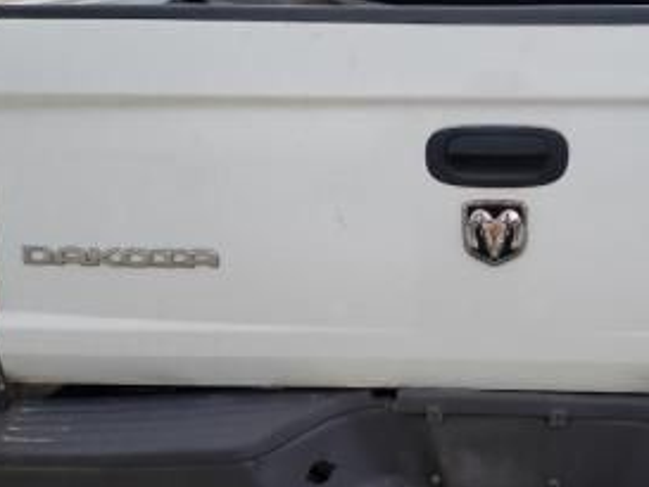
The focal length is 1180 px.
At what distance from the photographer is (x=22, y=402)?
2.39m

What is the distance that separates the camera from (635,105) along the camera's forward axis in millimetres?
2053

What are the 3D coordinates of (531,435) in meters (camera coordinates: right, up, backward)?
(0.39, -0.36, -2.20)

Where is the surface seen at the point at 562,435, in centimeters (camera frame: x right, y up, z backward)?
(44, -36, -218)

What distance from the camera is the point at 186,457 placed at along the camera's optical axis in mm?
2203

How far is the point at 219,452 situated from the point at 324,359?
254 mm

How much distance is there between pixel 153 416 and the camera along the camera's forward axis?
2.30 m

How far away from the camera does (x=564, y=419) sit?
2.16 metres

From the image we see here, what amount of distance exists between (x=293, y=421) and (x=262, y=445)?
0.23 ft

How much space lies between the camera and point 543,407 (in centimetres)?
217

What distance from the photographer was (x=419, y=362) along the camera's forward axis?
221 centimetres

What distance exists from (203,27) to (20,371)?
29.9 inches

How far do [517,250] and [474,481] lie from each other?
46 centimetres

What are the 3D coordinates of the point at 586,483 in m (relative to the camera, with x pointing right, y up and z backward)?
(0.49, -0.45, -2.20)

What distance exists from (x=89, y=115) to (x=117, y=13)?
19 cm

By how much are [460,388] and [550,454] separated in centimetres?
21

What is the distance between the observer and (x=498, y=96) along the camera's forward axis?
6.79 feet

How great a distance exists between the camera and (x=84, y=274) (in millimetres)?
2276
